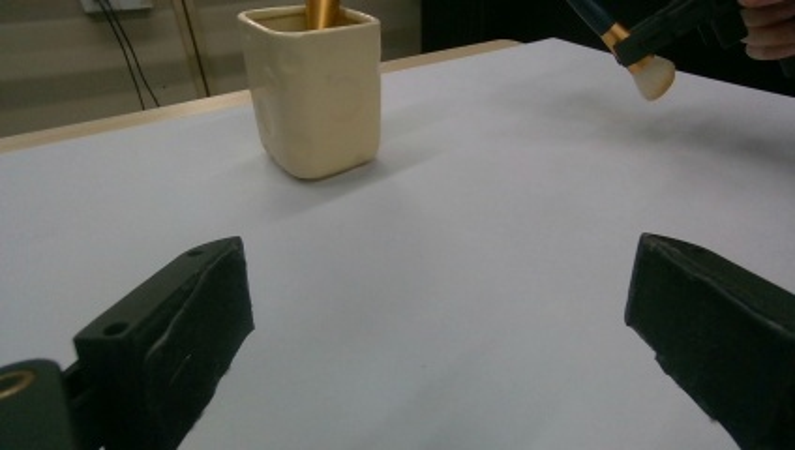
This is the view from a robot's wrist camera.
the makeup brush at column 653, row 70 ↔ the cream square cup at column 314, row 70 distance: 29 cm
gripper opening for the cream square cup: 9 cm
